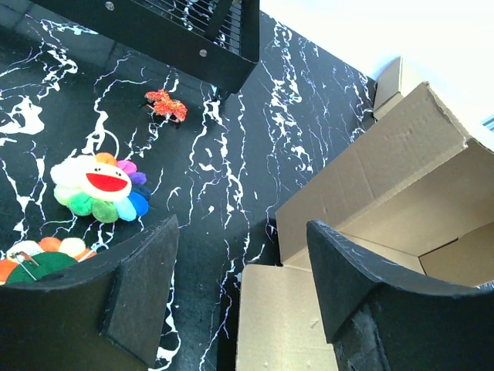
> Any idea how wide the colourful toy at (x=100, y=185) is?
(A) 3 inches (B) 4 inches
A
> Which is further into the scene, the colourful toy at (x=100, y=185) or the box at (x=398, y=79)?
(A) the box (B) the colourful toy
A
